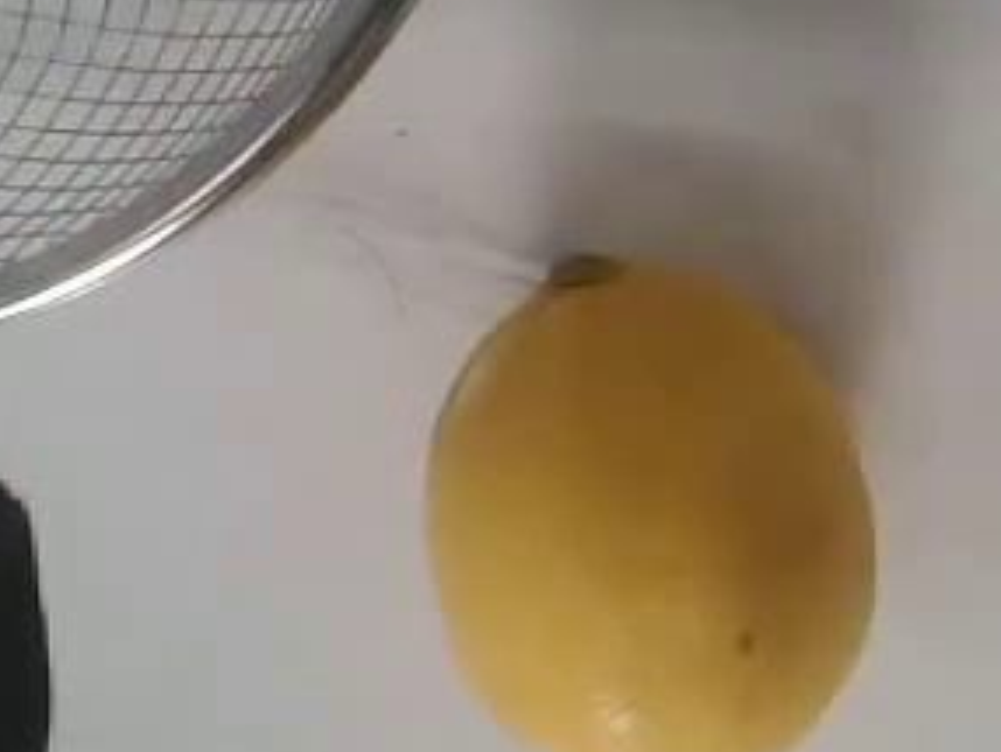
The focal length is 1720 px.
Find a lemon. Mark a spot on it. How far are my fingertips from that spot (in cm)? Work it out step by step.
Where the fingertips would meet: pixel (571, 602), depth ≈ 12.0 cm
Lemon: pixel (649, 508), depth ≈ 20.6 cm
Forward = object depth − fingertip depth = 20.6 − 12.0 = 8.6 cm
Right of the fingertips ≈ 1.0 cm
Down from the fingertips ≈ 1.2 cm
Distance = √(forward² + right² + down²) = √(8.6² + 1.0² + 1.2²) = 8.7 cm
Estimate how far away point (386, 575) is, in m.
0.266
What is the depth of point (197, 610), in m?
0.274
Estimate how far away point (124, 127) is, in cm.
27.5
